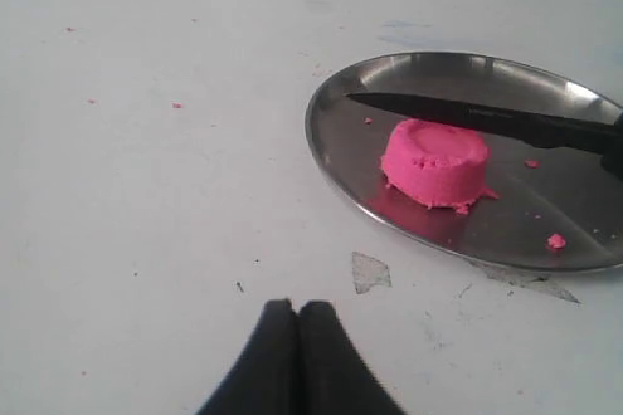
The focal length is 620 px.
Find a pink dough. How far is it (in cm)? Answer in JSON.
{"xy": [437, 162], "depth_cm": 37.8}
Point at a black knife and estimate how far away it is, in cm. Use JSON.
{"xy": [456, 112], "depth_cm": 37.8}
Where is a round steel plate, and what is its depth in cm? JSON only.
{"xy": [619, 223], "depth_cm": 38.5}
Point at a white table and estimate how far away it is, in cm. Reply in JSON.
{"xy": [141, 247], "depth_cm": 34.9}
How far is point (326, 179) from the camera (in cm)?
40.3
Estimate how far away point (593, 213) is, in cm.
39.3
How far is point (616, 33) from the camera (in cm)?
63.5
